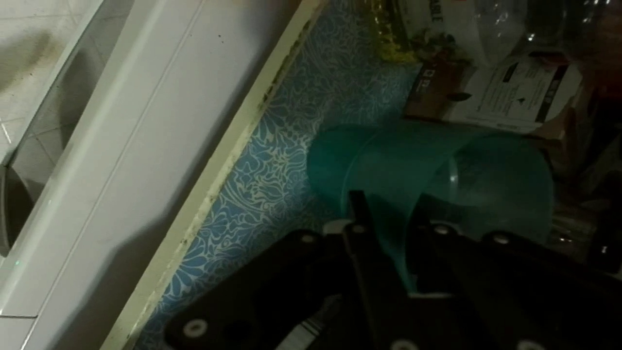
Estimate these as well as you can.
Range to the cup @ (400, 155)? About 16.7 cm
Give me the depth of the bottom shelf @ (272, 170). About 25.6 cm
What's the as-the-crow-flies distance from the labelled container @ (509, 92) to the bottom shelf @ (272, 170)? About 19.4 cm
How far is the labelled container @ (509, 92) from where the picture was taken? About 27.9 cm
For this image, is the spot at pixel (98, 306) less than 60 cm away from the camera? Yes
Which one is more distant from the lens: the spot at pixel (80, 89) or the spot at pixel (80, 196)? The spot at pixel (80, 89)
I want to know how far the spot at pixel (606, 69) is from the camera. About 24.6 cm
